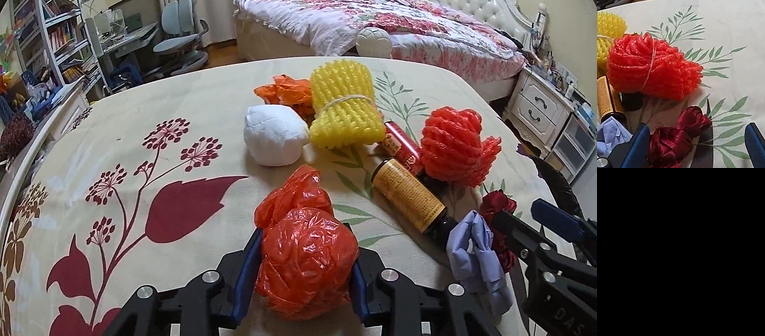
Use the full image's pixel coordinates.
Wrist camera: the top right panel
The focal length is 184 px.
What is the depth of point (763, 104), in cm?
15.7
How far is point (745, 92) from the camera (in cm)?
16.8
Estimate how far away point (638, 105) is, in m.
0.160
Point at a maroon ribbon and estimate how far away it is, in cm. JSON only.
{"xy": [674, 145], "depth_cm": 11.8}
